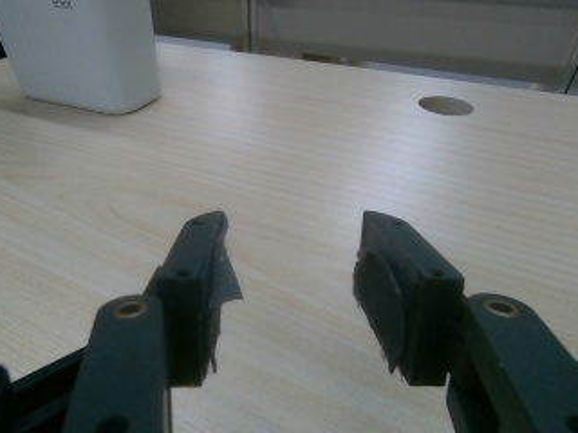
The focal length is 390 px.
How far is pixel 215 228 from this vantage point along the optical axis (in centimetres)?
9.3

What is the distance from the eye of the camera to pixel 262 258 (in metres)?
0.208

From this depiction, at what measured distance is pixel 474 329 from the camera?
67 mm

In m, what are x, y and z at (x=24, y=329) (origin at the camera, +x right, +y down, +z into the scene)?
(-0.118, 0.050, 0.165)

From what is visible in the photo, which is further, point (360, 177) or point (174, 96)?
point (174, 96)

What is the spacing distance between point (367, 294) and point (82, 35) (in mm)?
325

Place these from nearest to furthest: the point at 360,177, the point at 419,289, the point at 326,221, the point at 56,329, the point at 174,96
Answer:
the point at 419,289, the point at 56,329, the point at 326,221, the point at 360,177, the point at 174,96

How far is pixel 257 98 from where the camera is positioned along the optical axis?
0.388m

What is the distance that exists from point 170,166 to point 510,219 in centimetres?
22.3

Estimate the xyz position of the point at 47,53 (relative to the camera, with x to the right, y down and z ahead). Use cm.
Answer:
(-21.2, -14.4, 32.8)

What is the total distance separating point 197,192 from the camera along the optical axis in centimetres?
25.5

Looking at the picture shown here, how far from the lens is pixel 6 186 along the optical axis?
0.822 ft

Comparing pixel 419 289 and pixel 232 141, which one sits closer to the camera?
pixel 419 289

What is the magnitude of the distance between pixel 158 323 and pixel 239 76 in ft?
1.361

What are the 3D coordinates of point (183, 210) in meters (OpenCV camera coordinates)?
(-0.066, -0.004, 0.239)

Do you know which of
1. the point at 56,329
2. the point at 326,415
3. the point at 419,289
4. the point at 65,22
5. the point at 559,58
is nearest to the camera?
the point at 419,289

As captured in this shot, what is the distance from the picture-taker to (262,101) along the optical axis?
0.383 metres

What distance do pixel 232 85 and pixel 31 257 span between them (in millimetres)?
281

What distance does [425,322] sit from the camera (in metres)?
0.075

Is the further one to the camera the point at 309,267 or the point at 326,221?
the point at 326,221

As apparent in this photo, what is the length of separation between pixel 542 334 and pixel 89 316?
17.2 centimetres

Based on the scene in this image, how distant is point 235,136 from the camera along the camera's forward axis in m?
0.322

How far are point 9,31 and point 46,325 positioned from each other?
0.992 ft
